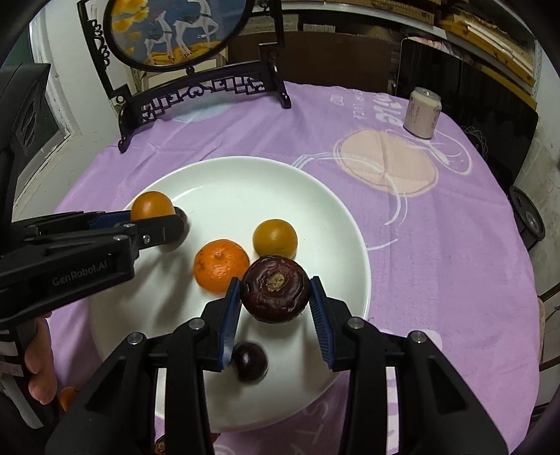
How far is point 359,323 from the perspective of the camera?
7.6 cm

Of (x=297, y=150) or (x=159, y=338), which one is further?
(x=297, y=150)

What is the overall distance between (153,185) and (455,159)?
463 mm

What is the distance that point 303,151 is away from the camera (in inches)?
11.31

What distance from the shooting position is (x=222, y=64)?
0.853 meters

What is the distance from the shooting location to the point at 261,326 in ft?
0.504

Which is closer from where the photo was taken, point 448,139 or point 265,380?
point 265,380

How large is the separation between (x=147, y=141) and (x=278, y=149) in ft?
0.893

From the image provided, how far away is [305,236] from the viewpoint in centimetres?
19.4

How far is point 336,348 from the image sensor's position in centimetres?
6.7

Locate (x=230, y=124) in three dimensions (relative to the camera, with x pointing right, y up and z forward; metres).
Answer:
(-0.086, 0.191, 0.357)

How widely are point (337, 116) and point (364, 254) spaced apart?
0.308 m

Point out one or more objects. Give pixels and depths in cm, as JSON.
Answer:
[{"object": "black carved stand", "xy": [196, 91], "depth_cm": 37.9}, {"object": "plate", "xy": [332, 210], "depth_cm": 18.5}, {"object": "purple cloth", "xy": [437, 280], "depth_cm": 16.2}, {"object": "cherry-like dark fruit", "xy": [250, 360], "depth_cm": 11.8}, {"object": "pale can", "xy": [421, 112], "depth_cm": 27.5}]

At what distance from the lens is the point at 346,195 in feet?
0.765

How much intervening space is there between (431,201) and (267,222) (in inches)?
8.19

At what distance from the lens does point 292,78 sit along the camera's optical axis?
0.874 metres

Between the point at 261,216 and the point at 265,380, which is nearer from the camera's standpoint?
the point at 265,380

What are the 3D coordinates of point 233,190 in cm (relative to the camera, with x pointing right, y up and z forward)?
(-4.7, 4.2, 23.0)
